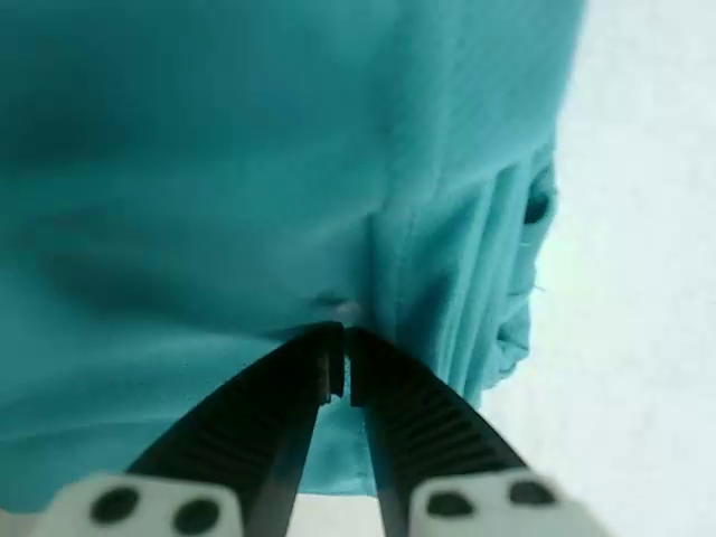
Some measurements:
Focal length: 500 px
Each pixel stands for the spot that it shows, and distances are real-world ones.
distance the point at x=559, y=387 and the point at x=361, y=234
Roughly 2.9 in in a straight line.
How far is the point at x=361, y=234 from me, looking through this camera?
I'd estimate 4.6 in.
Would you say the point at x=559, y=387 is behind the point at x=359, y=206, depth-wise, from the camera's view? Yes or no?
Yes
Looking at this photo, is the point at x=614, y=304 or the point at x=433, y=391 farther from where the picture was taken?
The point at x=614, y=304, it's more distant.
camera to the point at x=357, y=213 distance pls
Close to 4.4 in.
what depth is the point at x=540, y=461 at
Estimated at 6.2 in.
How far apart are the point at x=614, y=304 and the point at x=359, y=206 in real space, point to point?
About 2.8 in, straight-line.
